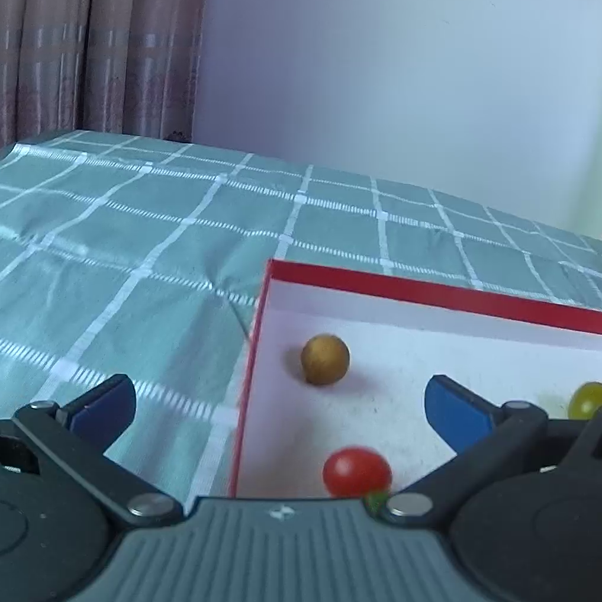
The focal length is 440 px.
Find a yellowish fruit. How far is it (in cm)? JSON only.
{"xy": [324, 357], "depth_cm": 22.7}
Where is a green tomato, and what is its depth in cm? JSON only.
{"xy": [591, 397], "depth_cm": 20.8}
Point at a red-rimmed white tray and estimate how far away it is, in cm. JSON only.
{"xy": [406, 330], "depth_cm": 29.0}
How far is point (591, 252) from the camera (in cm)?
54.9
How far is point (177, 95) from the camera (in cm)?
125.0
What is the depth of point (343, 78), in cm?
109.9
